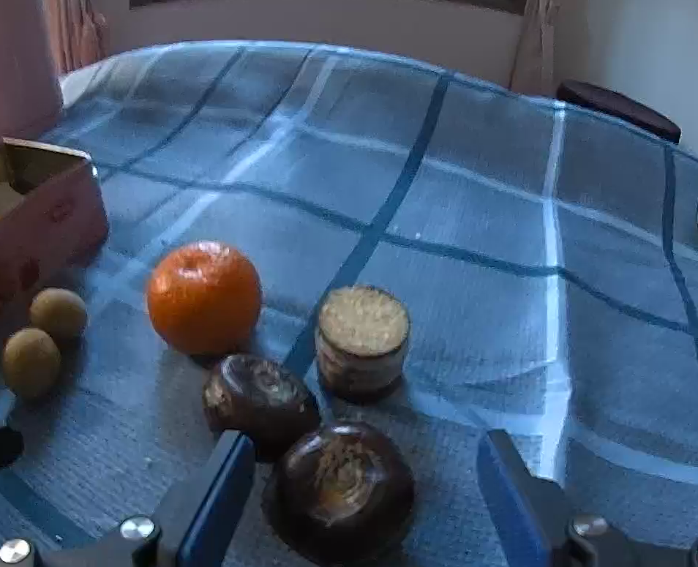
Between pixel (671, 88) and pixel (413, 164), the nearer to the camera turns out to be pixel (413, 164).
Pixel (451, 433) sits 15.1 centimetres from the camera.
Of pixel (214, 387) and pixel (312, 194), the shallower in depth is pixel (214, 387).
The scene depth at pixel (347, 155) is 31.7 centimetres.
